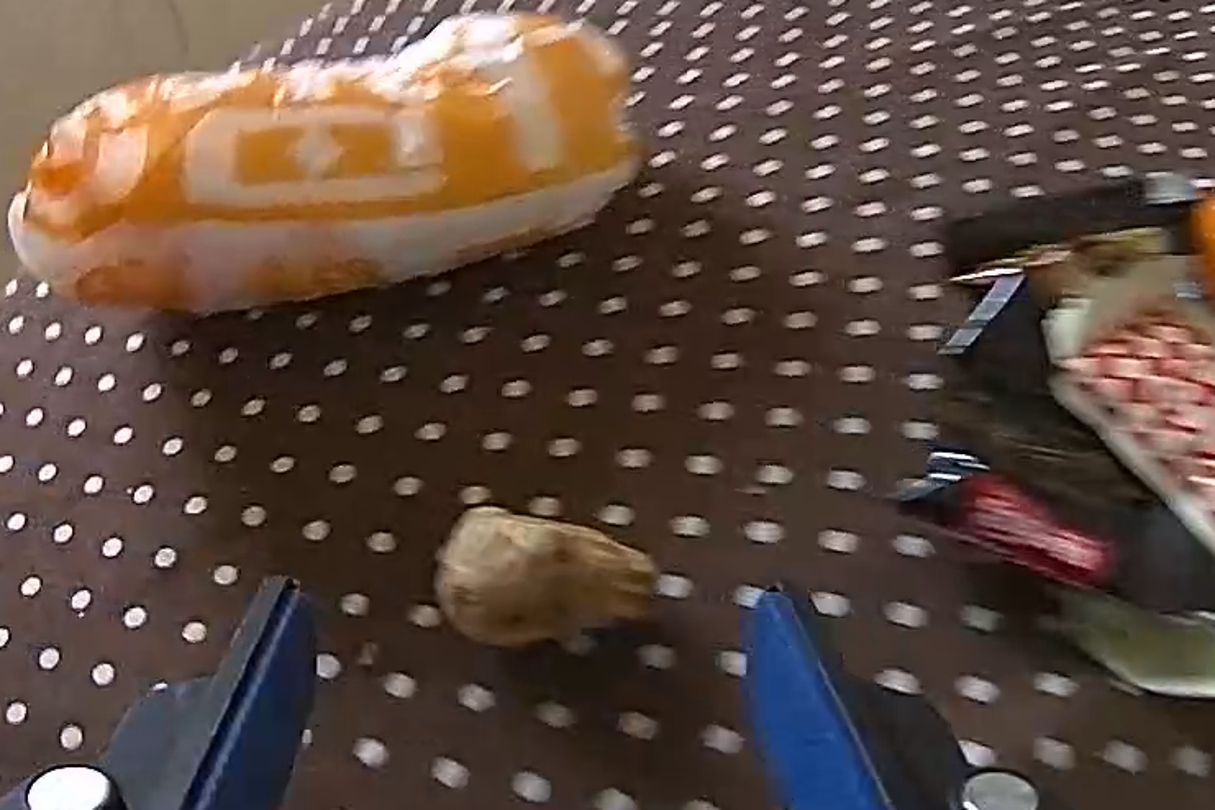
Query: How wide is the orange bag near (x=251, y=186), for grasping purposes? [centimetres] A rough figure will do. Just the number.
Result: 4
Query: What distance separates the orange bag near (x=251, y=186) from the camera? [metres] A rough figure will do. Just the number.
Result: 0.17
